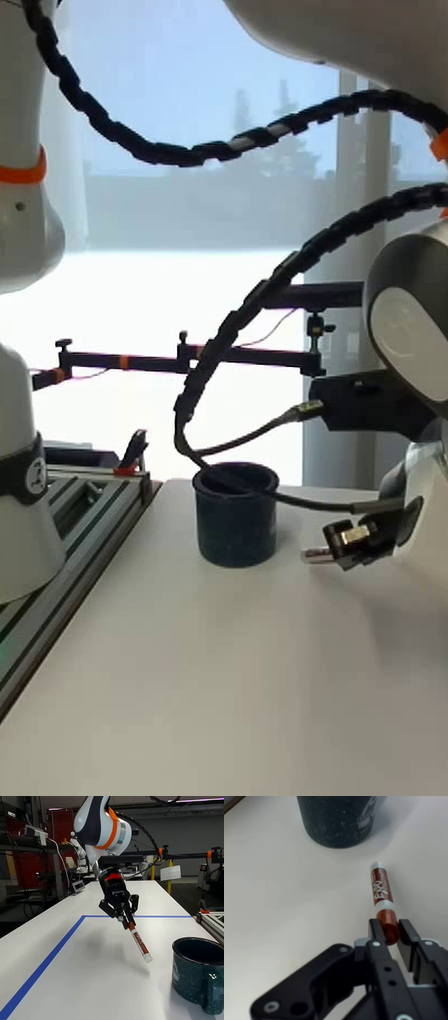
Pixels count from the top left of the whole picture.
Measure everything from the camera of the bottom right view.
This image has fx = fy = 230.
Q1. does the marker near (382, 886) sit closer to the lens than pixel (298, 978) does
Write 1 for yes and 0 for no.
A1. 0

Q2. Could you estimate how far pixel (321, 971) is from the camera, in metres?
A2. 0.102 m, roughly.

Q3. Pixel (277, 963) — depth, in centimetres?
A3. 24.0 cm.

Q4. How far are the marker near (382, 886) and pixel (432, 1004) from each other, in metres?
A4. They're about 0.128 m apart.

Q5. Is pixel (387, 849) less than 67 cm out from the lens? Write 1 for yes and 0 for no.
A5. 1

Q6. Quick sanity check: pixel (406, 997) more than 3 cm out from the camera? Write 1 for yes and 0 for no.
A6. 1

